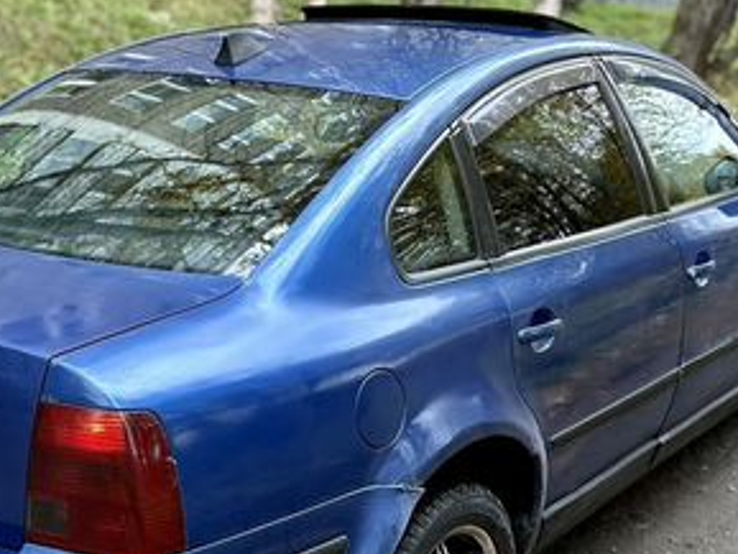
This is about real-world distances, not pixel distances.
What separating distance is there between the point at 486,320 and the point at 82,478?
1102mm

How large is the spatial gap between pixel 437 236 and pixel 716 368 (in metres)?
1.60

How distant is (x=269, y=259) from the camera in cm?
270

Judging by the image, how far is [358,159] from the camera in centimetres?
297

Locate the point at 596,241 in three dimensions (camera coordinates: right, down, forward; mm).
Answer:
(595, -90, 3540)

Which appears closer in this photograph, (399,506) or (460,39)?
(399,506)

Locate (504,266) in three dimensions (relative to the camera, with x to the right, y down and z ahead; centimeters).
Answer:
(32, -2, 317)

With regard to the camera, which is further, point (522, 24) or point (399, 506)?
point (522, 24)

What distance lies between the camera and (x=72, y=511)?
7.48 feet

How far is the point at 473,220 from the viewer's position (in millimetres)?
3167

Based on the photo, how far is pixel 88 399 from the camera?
226cm

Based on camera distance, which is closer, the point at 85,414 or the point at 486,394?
the point at 85,414

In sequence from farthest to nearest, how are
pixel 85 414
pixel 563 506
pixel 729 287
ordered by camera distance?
1. pixel 729 287
2. pixel 563 506
3. pixel 85 414

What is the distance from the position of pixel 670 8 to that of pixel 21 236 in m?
18.7

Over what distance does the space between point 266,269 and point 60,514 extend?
669 millimetres

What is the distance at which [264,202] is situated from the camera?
2.89 metres

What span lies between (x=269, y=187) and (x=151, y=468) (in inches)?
34.5

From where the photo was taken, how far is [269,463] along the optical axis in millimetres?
2426

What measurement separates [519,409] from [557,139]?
0.85 metres

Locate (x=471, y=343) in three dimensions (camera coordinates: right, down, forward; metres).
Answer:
(0.23, 0.15, 2.95)

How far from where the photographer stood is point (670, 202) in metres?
3.99

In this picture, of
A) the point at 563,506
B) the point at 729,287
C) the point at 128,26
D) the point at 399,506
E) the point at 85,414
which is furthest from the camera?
the point at 128,26

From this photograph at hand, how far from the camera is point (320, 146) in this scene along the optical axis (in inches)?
120
